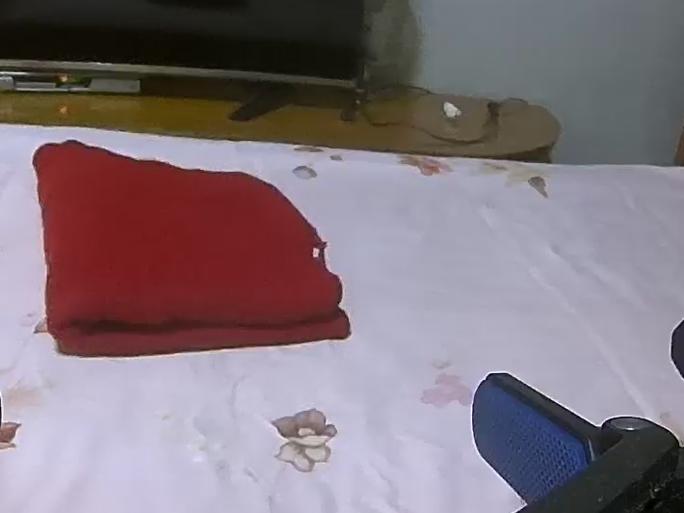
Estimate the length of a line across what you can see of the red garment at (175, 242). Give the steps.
Real size ~ 23.2 cm
Edge pixels: (45, 252), (315, 232)
Size in the image = sqrt((315 - 45)**2 + (252 - 232)**2) = 271 px
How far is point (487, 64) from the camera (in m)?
1.59
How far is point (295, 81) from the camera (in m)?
1.29
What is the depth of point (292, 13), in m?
1.24
